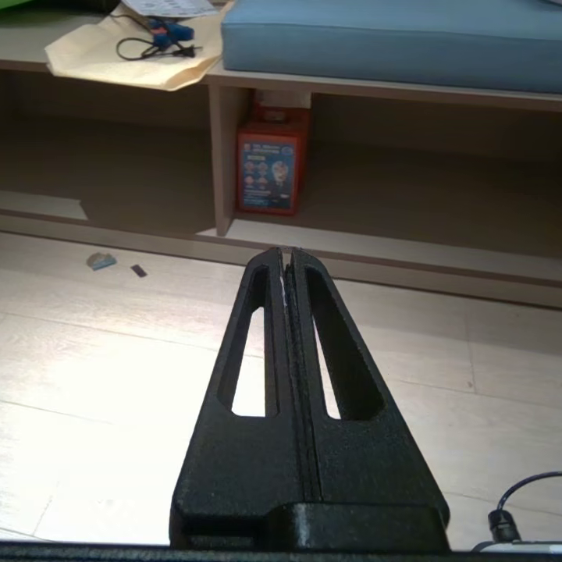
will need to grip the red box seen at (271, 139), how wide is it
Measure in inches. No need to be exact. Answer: ~6 in.
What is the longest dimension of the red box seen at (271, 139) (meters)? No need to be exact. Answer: ~0.22 m.
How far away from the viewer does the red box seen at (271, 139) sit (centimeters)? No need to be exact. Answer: ~106 cm.
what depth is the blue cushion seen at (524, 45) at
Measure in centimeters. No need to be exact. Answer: ~77 cm.
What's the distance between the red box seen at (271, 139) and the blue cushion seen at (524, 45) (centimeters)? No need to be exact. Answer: ~47 cm.
